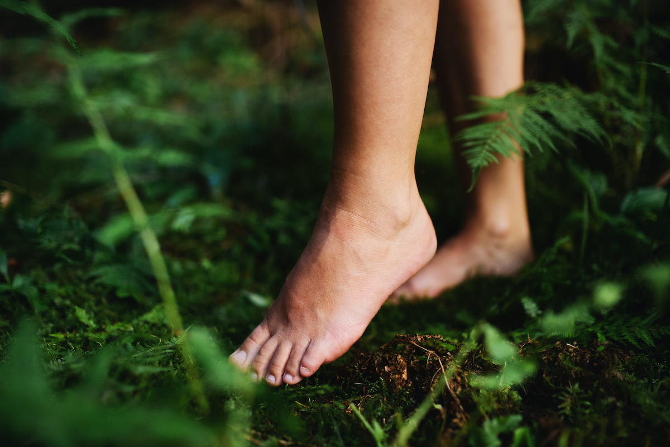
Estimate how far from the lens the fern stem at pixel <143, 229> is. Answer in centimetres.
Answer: Its depth is about 29.6 cm.
